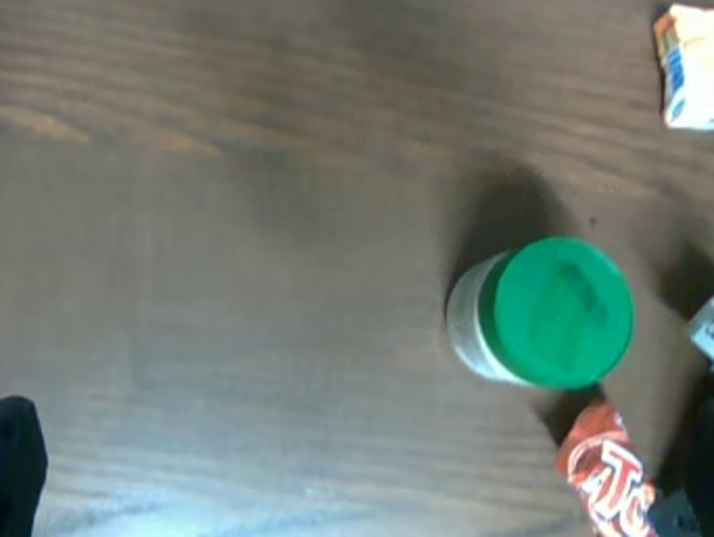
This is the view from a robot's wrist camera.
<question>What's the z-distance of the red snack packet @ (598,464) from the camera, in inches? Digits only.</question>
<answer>13.7</answer>
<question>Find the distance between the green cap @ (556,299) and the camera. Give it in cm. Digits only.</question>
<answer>29.5</answer>
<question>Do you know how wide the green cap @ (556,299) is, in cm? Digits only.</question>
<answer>6.7</answer>
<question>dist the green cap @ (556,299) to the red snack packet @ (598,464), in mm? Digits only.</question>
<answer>114</answer>
